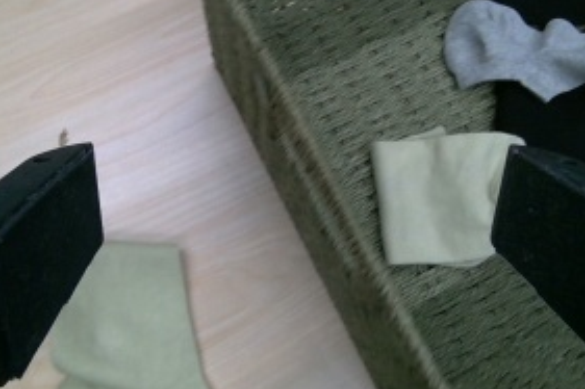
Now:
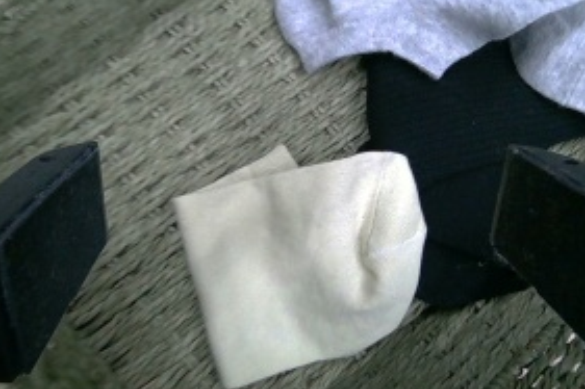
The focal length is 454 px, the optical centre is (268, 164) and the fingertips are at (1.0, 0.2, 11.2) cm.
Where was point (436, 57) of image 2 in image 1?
[547, 88]
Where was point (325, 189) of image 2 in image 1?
[474, 149]
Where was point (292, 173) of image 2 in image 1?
[453, 137]
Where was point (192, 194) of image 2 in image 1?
[386, 141]
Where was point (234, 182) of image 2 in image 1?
[410, 140]
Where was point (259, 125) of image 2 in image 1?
[424, 115]
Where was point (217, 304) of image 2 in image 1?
[392, 210]
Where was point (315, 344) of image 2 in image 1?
[449, 250]
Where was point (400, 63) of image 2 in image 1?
[522, 91]
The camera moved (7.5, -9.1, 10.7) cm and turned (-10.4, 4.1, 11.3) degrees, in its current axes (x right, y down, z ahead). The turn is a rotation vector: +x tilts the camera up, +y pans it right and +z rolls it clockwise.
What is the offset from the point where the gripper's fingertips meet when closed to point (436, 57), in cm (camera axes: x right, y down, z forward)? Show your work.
Same point in image 1: (547, 88)
Lens distortion: small
With the camera's turn undone = (547, 88) rotated by (10.4, -4.1, -11.3) degrees = (490, -47)
Parallax in y = -47 - 57 = -104 px
Pixels from centre = -47 - 164 = -211 px
Depth = (focal length · move down - pixels from centre · move ahead) / parallax = (454 · (-9.1) - (-211) · 10.7) / (-104) = (-4131.4 - (-2257.7)) / (-104) = -1873.7 / (-104) = 18.0 cm
Right of the camera = (x - centre x) · depth / focal length = (436 - 268) · 18.0 / 454 = 6.7 cm
Down from the camera = (y - centre y) · depth / focal length = (57 - 164) · 18.0 / 454 = -4.2 cm
Offset = (right, down, depth) - fingertips = (6.7, -4.2, 18.0) - (1.0, 0.2, 11.2) = (5.7, -4.4, 6.8) cm
Would closing now pinch that exact spot? no
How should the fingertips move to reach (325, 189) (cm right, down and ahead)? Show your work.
Same point in image 1: (474, 149)
Lens distortion: small
With the camera's turn undone = (474, 149) rotated by (10.4, -4.1, -11.3) degrees = (427, 30)
Parallax in y = 30 - 189 = -159 px
Pixels from centre = 30 - 164 = -134 px
Depth = (focal length · move down - pixels from centre · move ahead) / parallax = (454 · (-9.1) - (-134) · 10.7) / (-159) = (-4131.4 - (-1433.8)) / (-159) = -2697.6 / (-159) = 17.0 cm
Right of the camera = (x - centre x) · depth / focal length = (325 - 268) · 17.0 / 454 = 2.1 cm
Down from the camera = (y - centre y) · depth / focal length = (189 - 164) · 17.0 / 454 = 0.9 cm
Offset = (right, down, depth) - fingertips = (2.1, 0.9, 17.0) - (1.0, 0.2, 11.2) = (1.1, 0.7, 5.8) cm
Would closing now pinch that exact spot? no
